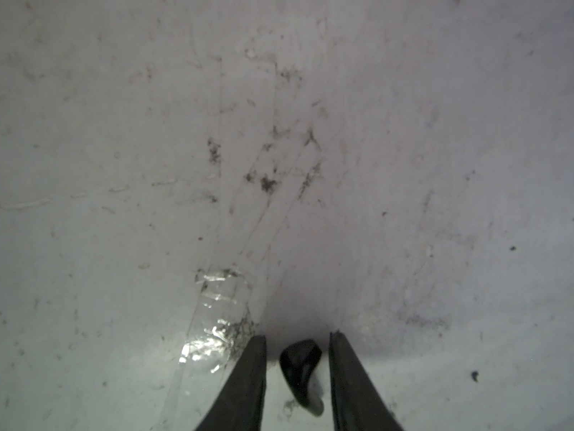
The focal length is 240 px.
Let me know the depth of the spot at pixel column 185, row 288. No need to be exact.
0.09 metres.
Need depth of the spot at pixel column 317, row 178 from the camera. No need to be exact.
0.09 metres.
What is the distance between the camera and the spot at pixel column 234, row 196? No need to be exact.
0.09 metres.
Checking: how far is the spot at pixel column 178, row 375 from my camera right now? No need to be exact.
0.10 metres.
